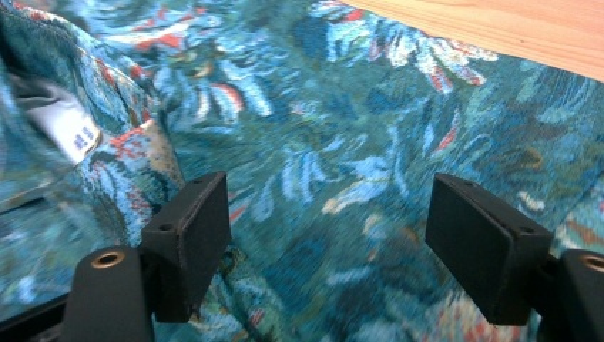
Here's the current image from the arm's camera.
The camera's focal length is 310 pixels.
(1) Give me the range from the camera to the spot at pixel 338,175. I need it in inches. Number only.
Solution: 5.2
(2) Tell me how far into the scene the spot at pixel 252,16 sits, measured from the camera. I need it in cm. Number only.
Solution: 18.5
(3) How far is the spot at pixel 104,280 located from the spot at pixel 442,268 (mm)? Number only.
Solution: 99
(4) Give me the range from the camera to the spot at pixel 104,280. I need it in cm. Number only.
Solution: 5.7
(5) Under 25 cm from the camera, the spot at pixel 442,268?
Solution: yes
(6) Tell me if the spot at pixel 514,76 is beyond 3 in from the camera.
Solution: yes
